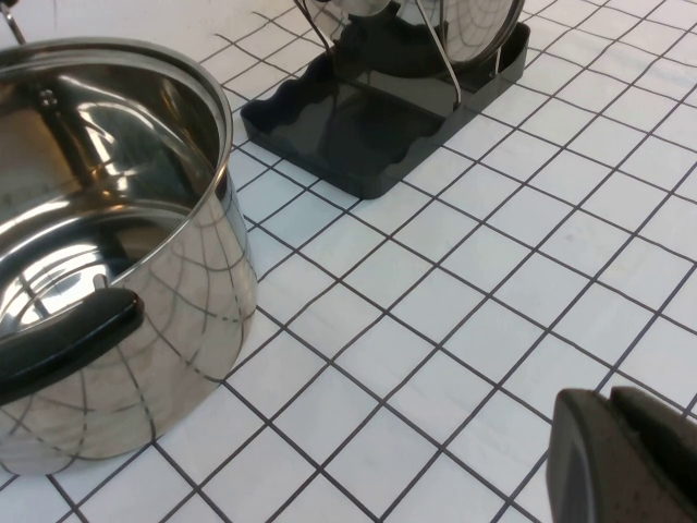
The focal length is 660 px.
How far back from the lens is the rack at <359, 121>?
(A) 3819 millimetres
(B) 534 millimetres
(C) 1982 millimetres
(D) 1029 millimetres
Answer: B
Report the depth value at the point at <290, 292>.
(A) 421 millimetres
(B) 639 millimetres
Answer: A
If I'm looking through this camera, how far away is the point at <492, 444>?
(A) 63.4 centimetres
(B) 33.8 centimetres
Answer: B
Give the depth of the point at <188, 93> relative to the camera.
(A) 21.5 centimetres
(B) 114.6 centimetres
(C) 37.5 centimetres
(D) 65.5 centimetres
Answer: C
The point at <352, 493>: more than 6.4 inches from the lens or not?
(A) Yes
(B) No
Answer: A
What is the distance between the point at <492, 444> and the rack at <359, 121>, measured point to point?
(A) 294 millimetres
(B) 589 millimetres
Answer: A
